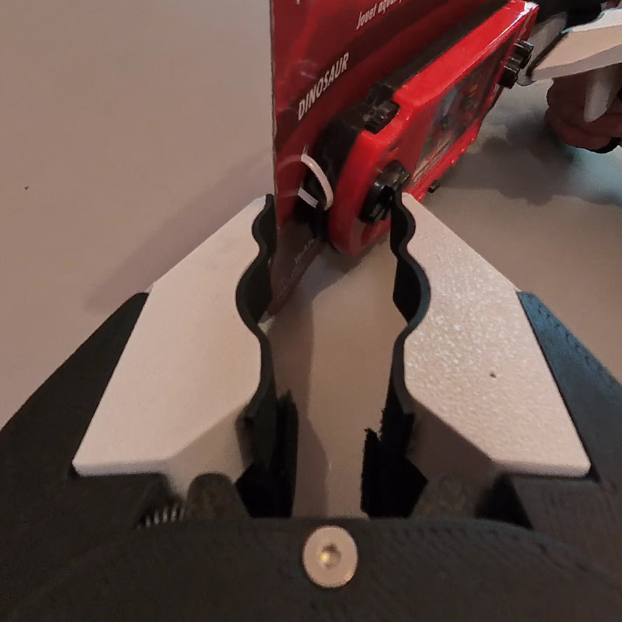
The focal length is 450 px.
How distant is the spot at (281, 260) from the spot at (462, 291)? Use cm. Leave out the unit.
Answer:
7.8
From the camera's point of view, is the spot at (570, 437) more than 3 cm away? (yes/no)
Answer:
Yes.
Work out how far the spot at (512, 367) is from the camera's viewpoint. Use cm. Leave out the unit.
Answer:
7.7
What distance separates the spot at (414, 213) from the camera? Use cm. Leave out the unit.
Answer:
11.5
Estimate depth: the spot at (372, 232). Use cm. Leave out the unit.
Answer:
16.4
what depth is the spot at (281, 260) at
Use cm. Leave out the unit.
Answer:
15.7
